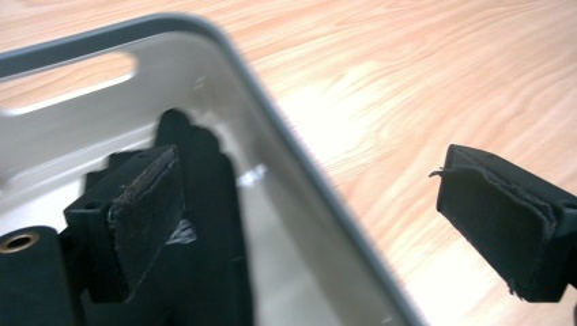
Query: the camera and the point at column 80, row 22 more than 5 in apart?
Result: yes
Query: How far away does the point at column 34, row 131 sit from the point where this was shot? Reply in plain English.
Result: Relative to the camera, the point at column 34, row 131 sits at a depth of 7.6 in.
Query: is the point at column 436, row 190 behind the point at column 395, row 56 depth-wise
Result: no
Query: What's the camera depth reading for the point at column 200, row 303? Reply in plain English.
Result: In camera coordinates, the point at column 200, row 303 has a depth of 7.5 in.
